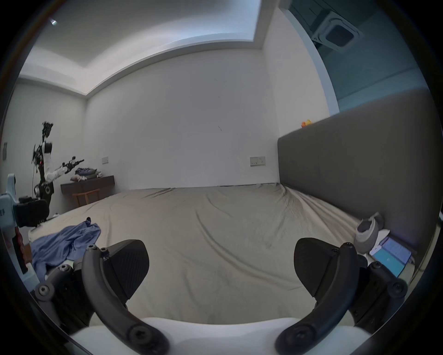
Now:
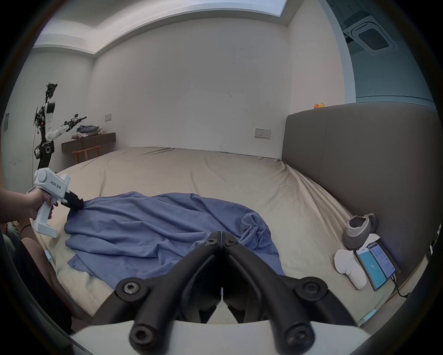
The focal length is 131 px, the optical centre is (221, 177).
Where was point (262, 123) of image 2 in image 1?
[255, 151]
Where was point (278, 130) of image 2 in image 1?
[272, 154]
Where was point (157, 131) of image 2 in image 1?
[155, 172]
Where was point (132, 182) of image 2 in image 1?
[139, 229]
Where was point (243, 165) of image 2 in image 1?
[244, 196]
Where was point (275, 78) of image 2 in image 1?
[260, 105]
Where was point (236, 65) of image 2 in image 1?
[222, 98]
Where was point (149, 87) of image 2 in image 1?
[142, 129]
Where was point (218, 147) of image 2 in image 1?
[216, 181]
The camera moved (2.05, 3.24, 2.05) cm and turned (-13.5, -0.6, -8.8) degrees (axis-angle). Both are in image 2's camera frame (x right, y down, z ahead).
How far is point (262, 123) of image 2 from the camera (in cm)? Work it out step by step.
Match in image 1: (255, 151)
Lens distortion: too large to triangulate
Depth ≈ 127.6 cm
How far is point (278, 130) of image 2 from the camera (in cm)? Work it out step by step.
Match in image 1: (272, 154)
Lens distortion: too large to triangulate
Depth ≈ 127.8 cm
